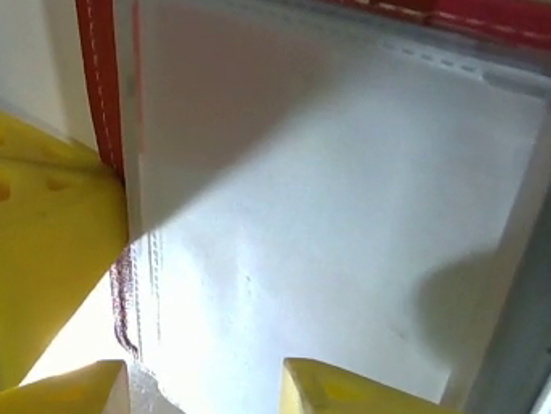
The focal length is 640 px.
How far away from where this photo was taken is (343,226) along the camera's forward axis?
8.8 centimetres

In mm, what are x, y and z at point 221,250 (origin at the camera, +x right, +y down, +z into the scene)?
(-9, 7, 105)

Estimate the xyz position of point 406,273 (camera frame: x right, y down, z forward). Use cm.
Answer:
(1.7, 0.8, 8.6)

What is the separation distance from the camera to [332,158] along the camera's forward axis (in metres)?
0.083

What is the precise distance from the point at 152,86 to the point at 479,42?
4.9 cm

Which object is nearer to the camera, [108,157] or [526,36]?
[526,36]

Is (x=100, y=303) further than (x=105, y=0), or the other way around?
(x=100, y=303)

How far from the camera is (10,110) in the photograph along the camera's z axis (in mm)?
138

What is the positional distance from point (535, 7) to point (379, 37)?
0.052 feet

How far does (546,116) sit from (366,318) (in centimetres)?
3.9

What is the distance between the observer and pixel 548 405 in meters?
0.086

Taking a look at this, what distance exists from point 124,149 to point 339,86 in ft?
0.149

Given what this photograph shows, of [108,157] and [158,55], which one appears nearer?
[158,55]

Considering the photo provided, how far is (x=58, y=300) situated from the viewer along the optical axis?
4.30 inches

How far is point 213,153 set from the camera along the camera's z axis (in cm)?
9.5

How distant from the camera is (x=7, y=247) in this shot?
0.093m

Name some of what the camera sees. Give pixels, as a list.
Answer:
- clear pocket (329,213)

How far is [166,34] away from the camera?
8.9cm
